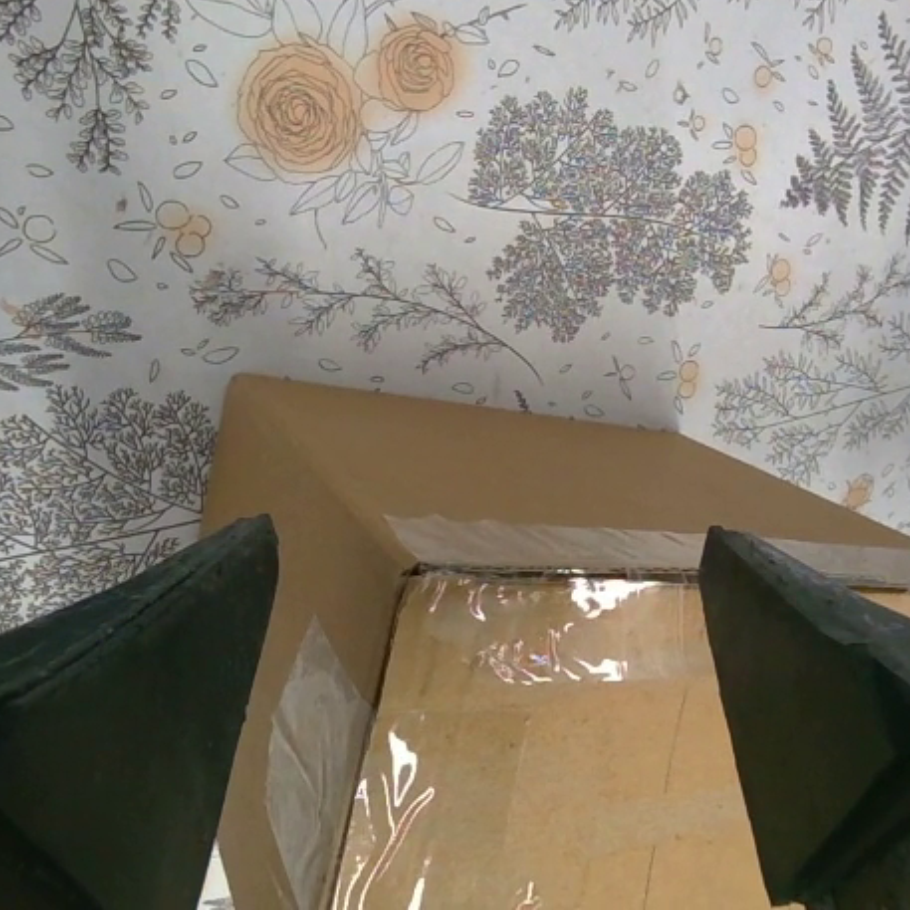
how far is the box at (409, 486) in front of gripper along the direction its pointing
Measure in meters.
0.034 m
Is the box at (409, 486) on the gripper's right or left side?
Left
